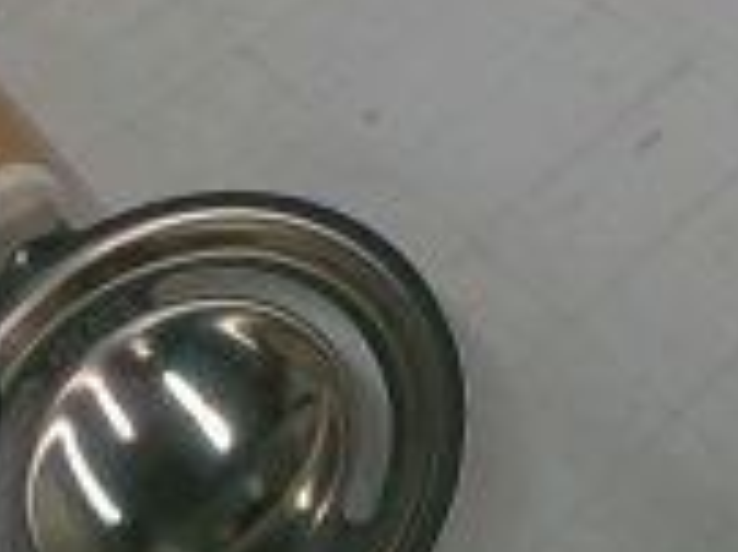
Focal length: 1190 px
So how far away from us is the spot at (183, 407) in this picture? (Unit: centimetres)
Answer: Depth: 15.4 centimetres.
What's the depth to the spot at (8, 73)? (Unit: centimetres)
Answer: Its depth is about 21.0 centimetres.
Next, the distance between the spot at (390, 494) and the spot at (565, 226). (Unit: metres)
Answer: Close to 0.050 metres.
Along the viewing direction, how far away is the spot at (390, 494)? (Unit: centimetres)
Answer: Estimated at 14.7 centimetres.
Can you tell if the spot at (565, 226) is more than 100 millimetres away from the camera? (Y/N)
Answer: Y
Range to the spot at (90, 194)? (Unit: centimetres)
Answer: I'd estimate 19.1 centimetres.
